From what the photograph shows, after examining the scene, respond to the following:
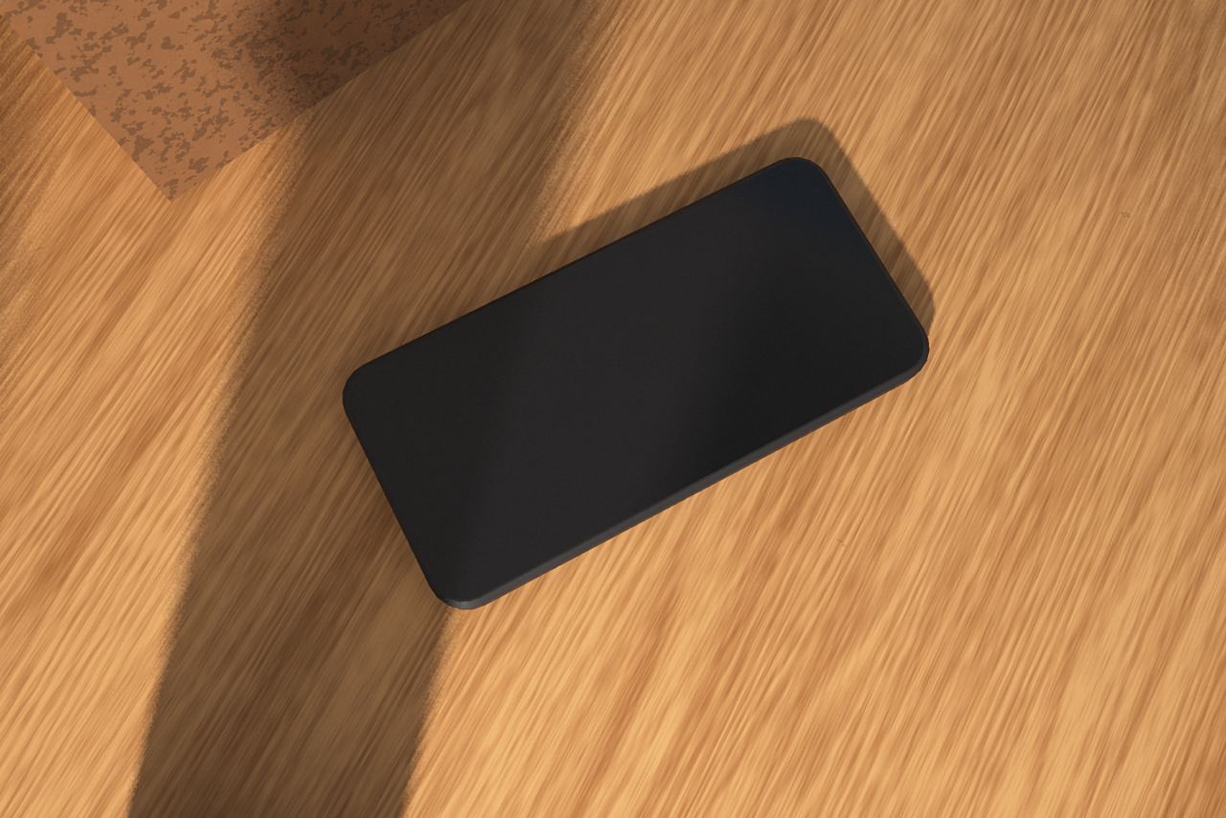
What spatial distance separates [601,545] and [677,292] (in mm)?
69

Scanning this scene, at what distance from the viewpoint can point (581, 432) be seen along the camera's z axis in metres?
0.271

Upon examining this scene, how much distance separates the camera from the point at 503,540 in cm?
26.5

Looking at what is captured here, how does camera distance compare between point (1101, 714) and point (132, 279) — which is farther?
point (132, 279)

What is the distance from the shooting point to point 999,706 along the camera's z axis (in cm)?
26.4

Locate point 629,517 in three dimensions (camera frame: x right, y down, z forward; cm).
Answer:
(0.4, 2.7, 26.7)

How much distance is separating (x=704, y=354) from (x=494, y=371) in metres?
0.054

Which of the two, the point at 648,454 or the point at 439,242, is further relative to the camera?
the point at 439,242

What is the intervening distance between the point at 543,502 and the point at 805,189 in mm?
109

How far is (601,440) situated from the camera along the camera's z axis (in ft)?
0.889

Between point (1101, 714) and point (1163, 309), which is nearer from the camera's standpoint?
point (1101, 714)

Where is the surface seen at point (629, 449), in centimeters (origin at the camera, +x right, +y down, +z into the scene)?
(0.4, 1.0, 27.1)

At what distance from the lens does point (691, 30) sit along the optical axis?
0.309 metres

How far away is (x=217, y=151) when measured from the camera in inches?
11.38

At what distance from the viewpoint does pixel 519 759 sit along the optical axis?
0.260 meters

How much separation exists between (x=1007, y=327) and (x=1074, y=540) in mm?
59

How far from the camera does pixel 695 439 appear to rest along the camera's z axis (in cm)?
27.1
